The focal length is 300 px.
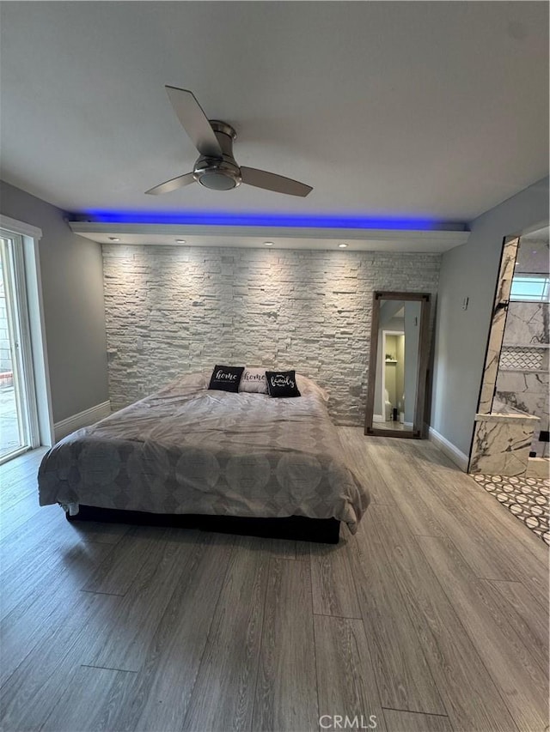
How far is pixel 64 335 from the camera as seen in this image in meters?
3.53

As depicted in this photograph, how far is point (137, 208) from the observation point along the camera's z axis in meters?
3.34

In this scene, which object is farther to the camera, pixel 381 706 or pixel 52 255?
pixel 52 255

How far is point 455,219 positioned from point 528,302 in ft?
4.69

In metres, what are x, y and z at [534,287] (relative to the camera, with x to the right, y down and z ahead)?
(3.13, -0.94, 3.63)

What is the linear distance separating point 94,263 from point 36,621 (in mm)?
3870

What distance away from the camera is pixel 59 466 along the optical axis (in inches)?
79.9

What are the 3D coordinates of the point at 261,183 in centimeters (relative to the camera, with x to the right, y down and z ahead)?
(-9, -119, 196)

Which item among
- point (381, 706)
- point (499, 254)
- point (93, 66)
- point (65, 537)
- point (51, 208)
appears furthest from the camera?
point (51, 208)

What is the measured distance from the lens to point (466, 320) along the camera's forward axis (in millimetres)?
3234

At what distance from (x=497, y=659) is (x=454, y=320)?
3.03 m

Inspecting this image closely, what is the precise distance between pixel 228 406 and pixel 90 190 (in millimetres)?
2425

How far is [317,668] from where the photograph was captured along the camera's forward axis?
49.8 inches

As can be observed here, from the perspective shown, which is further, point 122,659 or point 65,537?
point 65,537

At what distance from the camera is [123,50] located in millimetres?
1306

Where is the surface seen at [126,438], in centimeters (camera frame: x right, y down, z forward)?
(-103, 50, 209)

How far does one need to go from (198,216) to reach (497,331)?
11.0 ft

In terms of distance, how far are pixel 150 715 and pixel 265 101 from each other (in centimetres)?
274

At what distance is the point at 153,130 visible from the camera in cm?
185

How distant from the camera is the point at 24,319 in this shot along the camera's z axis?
10.2ft

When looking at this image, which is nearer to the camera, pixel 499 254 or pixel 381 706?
pixel 381 706

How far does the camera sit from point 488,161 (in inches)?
81.7

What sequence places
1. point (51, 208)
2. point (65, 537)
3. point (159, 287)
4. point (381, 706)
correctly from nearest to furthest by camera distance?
point (381, 706)
point (65, 537)
point (51, 208)
point (159, 287)
